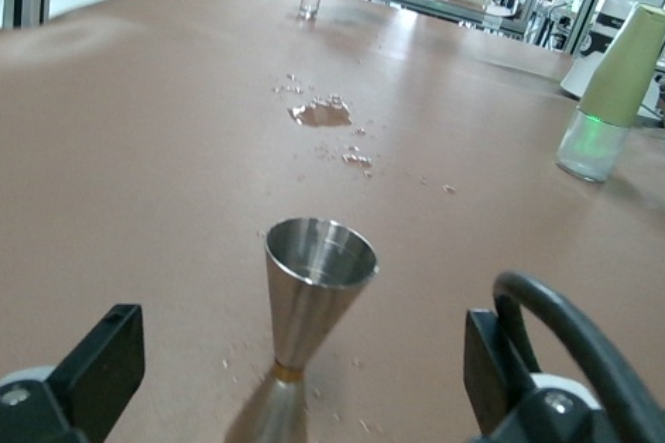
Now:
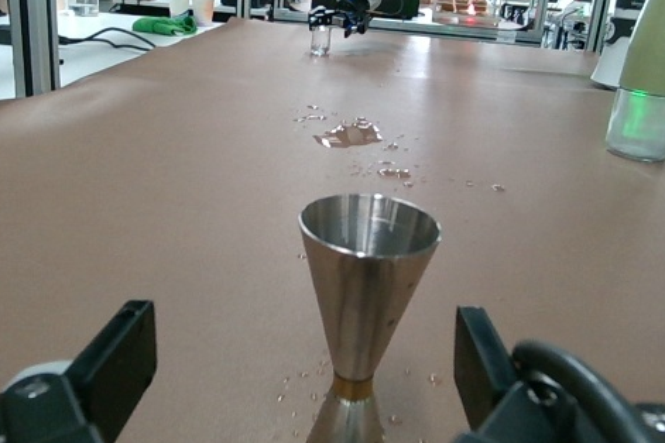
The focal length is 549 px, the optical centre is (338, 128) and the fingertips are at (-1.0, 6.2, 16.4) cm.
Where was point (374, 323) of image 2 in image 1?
[313, 332]
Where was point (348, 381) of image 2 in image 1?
[285, 368]
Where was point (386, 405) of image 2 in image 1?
[313, 382]
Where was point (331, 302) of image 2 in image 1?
[281, 312]
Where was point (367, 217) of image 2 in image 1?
[322, 239]
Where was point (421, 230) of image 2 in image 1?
[364, 260]
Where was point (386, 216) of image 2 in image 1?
[337, 240]
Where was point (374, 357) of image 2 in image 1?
[309, 353]
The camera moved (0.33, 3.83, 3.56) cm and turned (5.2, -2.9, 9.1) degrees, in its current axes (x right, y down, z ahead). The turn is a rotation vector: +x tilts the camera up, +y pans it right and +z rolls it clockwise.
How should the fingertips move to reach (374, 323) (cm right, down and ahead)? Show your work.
Match in image 1: (313, 332)
Lens distortion: small
With the camera's turn undone = (313, 332) rotated by (-5.2, 2.9, -9.1) degrees = (378, 390)
Disparity in y = 390 − 323 = 67 px
Pixels from centre = 390 − 128 = 262 px
Depth = (focal length × move down − pixels from centre × move ahead) ÷ disparity = (549 × 3.83 − 262 × 3.56) ÷ 67 = (2102.67 − 932.72) ÷ 67 = 1169.95 ÷ 67 = 17.5 cm
Right of the camera = (x − centre x) × depth ÷ focal length = (374 − 338) × 17.5 ÷ 549 = 1.1 cm
Down from the camera = (y − centre y) × depth ÷ focal length = (323 − 128) × 17.5 ÷ 549 = 6.2 cm
From the fingertips = (right, down, depth) − fingertips = (1.1, 6.2, 17.5) − (-1.0, 6.2, 16.4) = (2.1, 0.0, 1.1) cm
If I closed now, would that point be between the fingertips? maybe
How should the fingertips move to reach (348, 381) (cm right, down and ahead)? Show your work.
Match in image 1: (285, 368)
Lens distortion: small
With the camera's turn undone = (285, 368) rotated by (-5.2, 2.9, -9.1) degrees = (355, 433)
Disparity in y = 433 − 381 = 52 px
Pixels from centre = 433 − 128 = 305 px
Depth = (focal length × move down − pixels from centre × move ahead) ÷ disparity = (549 × 3.83 − 305 × 3.56) ÷ 52 = (2102.67 − 1085.8) ÷ 52 = 1016.87 ÷ 52 = 19.6 cm
Right of the camera = (x − centre x) × depth ÷ focal length = (348 − 338) × 19.6 ÷ 549 = 0.4 cm
Down from the camera = (y − centre y) × depth ÷ focal length = (381 − 128) × 19.6 ÷ 549 = 9.0 cm
From the fingertips = (right, down, depth) − fingertips = (0.4, 9.0, 19.6) − (-1.0, 6.2, 16.4) = (1.4, 2.8, 3.2) cm
If I closed now, would that point be between the fingertips? no
